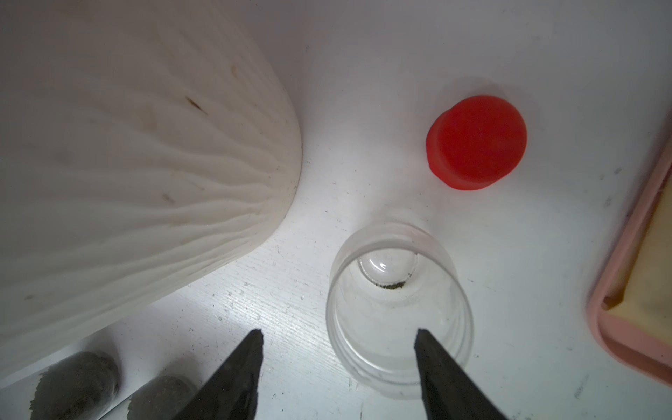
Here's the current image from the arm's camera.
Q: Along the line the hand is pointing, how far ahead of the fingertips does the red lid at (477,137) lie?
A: 12.6cm
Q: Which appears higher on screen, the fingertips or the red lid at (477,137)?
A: the red lid at (477,137)
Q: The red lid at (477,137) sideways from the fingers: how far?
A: right: 10.8cm
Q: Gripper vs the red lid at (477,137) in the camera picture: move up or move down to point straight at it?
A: up
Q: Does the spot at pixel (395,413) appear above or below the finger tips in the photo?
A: below
